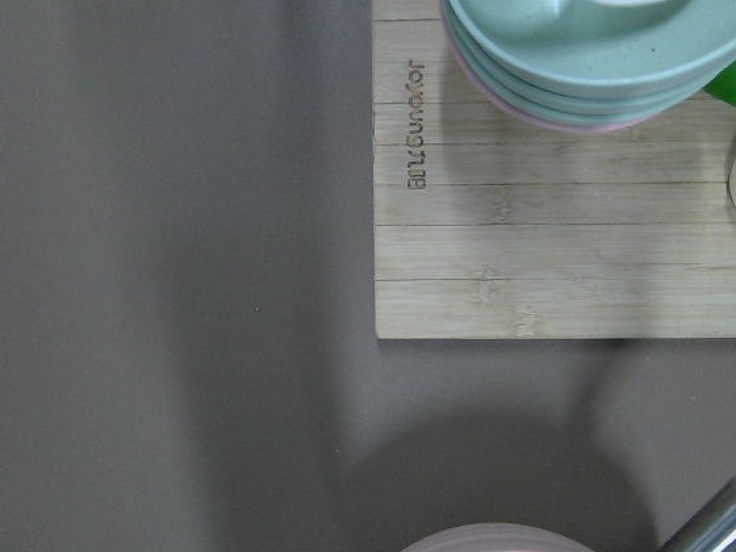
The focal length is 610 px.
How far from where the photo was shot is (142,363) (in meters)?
0.369

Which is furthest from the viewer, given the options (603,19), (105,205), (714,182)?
(105,205)

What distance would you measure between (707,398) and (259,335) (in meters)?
0.262

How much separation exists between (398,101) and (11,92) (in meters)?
0.230

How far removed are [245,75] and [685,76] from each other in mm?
236

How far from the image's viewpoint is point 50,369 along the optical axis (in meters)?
0.374

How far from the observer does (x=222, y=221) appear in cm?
35.9

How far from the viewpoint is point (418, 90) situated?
0.334 meters

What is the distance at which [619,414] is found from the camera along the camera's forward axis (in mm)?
348

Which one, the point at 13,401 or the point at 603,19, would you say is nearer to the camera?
the point at 603,19

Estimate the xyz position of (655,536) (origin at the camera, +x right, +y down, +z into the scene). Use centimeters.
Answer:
(16.8, 15.3, 35.1)

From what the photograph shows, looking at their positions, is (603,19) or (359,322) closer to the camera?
(603,19)

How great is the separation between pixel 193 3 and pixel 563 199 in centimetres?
23.9

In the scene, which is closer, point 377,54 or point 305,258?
point 377,54

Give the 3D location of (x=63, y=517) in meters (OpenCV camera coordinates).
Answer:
(-0.186, 0.148, 0.380)

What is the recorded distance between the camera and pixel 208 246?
0.361 metres

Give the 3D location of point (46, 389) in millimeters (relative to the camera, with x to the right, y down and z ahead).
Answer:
(-194, 69, 375)

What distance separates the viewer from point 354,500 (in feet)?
1.195

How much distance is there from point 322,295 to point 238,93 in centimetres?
12.6

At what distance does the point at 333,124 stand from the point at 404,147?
0.148 feet

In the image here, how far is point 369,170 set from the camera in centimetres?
35.0

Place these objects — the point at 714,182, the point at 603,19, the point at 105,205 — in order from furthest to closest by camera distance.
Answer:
1. the point at 105,205
2. the point at 714,182
3. the point at 603,19

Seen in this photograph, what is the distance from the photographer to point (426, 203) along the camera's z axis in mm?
338
